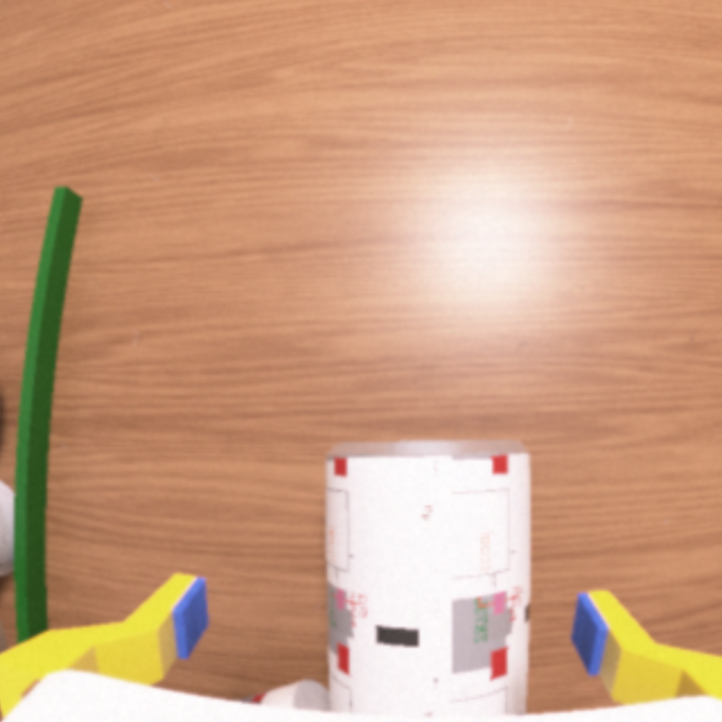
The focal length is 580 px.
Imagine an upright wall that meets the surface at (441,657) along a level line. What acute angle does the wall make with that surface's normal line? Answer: About 8 deg
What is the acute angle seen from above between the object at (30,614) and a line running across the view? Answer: About 87 deg
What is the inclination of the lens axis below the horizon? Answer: About 78 deg
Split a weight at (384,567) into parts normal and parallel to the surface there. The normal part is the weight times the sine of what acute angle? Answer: About 70 deg
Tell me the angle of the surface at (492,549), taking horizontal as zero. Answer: About 35 deg
